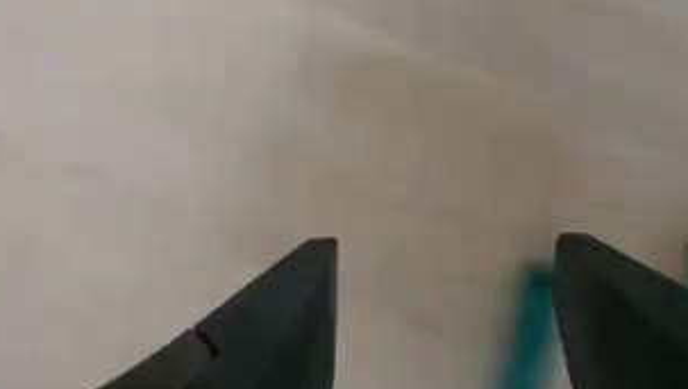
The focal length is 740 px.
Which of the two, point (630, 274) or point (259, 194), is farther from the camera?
point (259, 194)

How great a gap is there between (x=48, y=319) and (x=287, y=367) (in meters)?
0.084

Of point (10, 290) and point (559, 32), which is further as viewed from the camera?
point (10, 290)

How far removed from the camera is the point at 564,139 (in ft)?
0.389

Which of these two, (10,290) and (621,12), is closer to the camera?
(621,12)

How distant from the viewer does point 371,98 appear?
0.123 m

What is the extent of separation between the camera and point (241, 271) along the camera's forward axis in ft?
0.433

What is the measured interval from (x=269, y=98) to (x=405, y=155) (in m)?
0.025

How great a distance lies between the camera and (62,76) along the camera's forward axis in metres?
0.131

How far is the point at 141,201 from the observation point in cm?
13.3

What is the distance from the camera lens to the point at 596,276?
0.292ft

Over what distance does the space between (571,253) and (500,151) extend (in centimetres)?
2.6

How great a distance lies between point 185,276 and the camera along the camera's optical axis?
0.134 metres

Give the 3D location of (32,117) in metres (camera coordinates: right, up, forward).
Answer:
(-0.056, 0.014, 0.134)

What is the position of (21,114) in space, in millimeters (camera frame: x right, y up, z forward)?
(-58, 15, 134)

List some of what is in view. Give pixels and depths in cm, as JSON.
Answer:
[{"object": "green stick", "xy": [507, 385], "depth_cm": 12.7}]

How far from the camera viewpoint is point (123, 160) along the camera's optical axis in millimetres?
132

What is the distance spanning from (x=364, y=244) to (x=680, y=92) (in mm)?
57
